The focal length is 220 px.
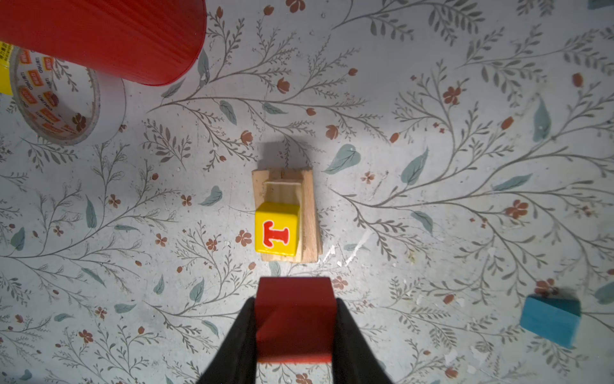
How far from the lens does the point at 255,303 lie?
0.272 feet

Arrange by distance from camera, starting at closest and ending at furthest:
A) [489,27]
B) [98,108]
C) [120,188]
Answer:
1. [489,27]
2. [98,108]
3. [120,188]

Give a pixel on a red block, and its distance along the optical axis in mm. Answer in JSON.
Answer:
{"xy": [295, 319], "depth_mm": 80}

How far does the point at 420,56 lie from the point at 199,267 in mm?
276

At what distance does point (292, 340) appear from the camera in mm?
81

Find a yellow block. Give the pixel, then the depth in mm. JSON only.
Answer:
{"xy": [276, 233], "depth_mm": 144}

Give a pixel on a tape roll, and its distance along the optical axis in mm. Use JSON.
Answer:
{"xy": [113, 109], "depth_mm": 197}

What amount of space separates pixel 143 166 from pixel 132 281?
0.423ft

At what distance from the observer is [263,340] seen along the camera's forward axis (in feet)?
0.264

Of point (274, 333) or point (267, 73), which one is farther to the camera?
point (267, 73)

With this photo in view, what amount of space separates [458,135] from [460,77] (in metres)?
0.041

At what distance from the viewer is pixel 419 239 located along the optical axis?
7.75 inches

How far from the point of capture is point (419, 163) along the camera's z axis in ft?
0.604

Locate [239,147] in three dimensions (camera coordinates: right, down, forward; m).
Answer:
(-0.053, -0.035, 0.202)

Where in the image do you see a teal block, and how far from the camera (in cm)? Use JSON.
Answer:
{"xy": [549, 321], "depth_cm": 18.5}

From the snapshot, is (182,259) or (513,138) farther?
(182,259)

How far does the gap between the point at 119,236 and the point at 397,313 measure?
0.999ft

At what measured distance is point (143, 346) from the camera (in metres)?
0.266

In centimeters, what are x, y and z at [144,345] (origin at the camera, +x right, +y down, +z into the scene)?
(-18.7, 18.3, 26.5)

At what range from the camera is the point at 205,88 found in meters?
0.195

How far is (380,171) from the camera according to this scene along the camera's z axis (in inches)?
7.47
